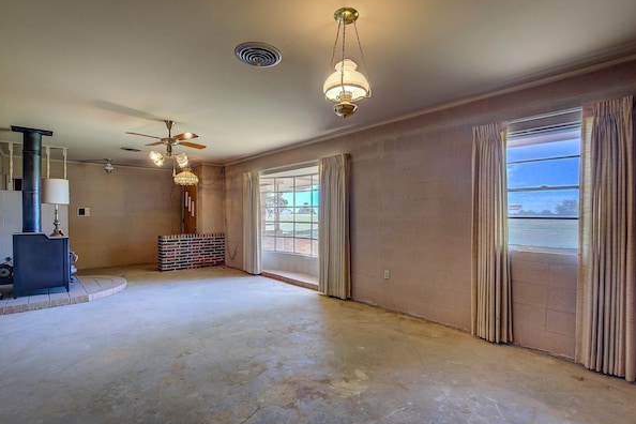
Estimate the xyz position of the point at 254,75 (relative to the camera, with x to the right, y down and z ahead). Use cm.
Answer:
(-57, -122, 290)

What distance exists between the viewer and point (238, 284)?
5978 millimetres

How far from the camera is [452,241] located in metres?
3.68

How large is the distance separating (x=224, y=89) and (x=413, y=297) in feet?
10.6

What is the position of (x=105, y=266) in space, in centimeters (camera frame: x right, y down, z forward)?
(-514, 131, 779)

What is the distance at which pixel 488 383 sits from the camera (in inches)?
97.9

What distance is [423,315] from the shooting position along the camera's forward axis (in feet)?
13.0

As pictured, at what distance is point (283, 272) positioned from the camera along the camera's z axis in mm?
6947

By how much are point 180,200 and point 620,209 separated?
8.94 meters

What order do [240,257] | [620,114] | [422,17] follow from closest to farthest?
[422,17]
[620,114]
[240,257]

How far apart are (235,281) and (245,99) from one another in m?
3.86

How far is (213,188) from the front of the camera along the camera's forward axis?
8.14m

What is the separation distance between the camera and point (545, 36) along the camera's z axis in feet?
7.55

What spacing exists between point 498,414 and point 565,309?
139cm

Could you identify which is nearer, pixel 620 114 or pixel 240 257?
pixel 620 114

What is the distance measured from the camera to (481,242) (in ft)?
11.0

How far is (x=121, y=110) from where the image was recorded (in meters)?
3.79

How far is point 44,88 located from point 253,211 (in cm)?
411

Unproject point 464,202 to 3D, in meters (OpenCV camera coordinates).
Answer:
(1.61, -0.10, 3.59)

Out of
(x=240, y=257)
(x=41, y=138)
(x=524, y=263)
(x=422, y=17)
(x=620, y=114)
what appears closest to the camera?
(x=422, y=17)

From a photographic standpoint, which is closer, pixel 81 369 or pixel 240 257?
pixel 81 369

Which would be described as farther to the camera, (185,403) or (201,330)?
(201,330)

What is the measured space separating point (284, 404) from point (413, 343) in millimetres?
1562
